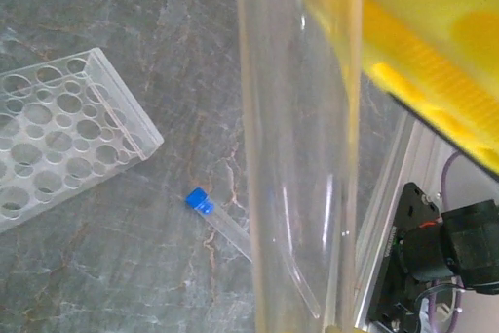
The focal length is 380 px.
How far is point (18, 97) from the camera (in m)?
0.23
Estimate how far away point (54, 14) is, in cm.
27.7
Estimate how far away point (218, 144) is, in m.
0.34
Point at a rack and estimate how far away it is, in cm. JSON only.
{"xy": [57, 128], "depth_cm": 23.5}
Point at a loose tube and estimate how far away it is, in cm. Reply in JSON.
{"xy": [218, 223], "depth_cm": 31.9}
